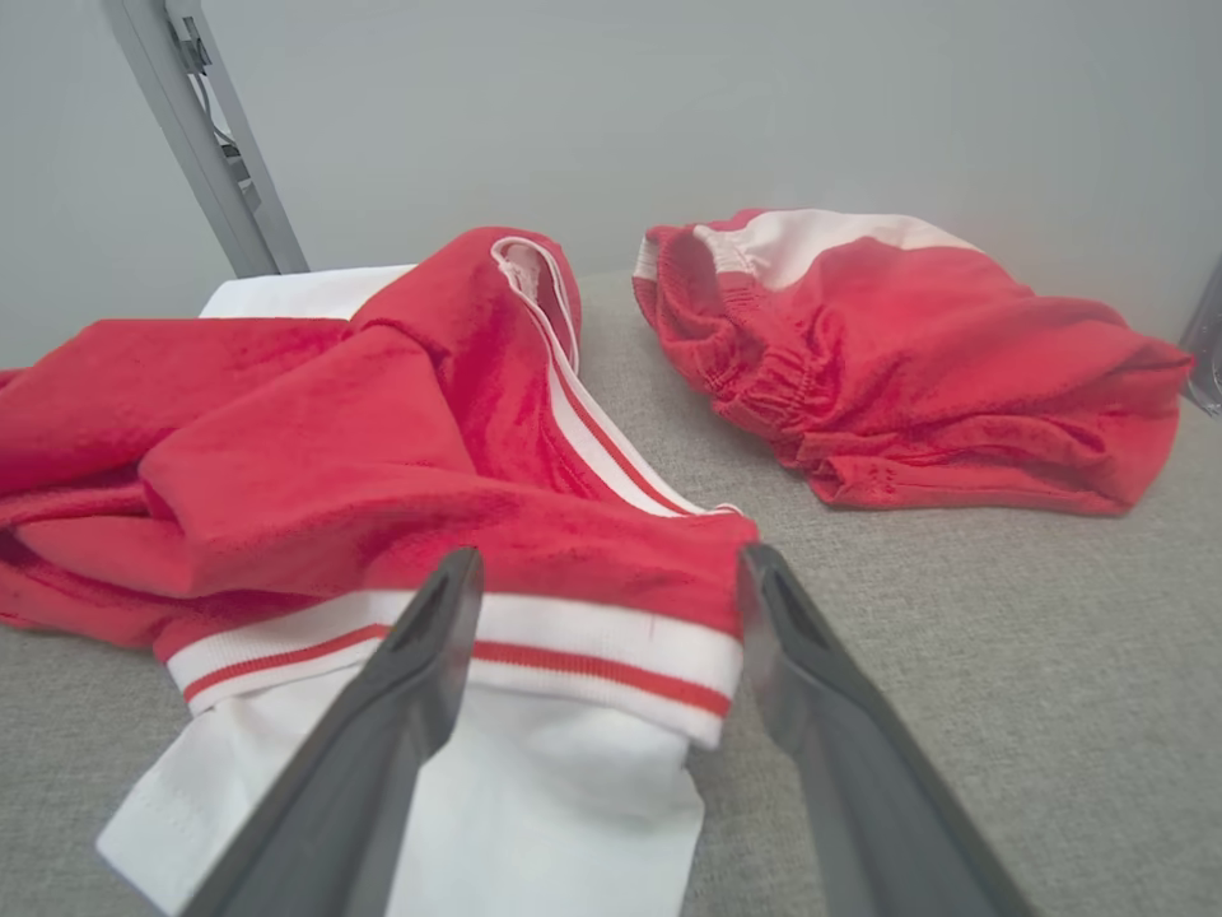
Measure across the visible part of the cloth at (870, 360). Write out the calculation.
True size ~ 16.5 cm
Edges: (662, 345), (1181, 383)
Size in the image = sqrt((1181 - 662)**2 + (383 - 345)**2) = 520 px
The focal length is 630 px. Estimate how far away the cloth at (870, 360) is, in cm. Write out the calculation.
Depth = focal length * true size / size in the image = 630 * 16.5 / 520 = 20.0 cm
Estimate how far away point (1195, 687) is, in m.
0.147
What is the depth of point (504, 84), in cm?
51.5
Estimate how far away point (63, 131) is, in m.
0.517
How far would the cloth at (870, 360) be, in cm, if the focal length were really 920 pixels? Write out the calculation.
Depth = focal length * true size / size in the image = 920 * 16.5 / 520 = 29.2 cm
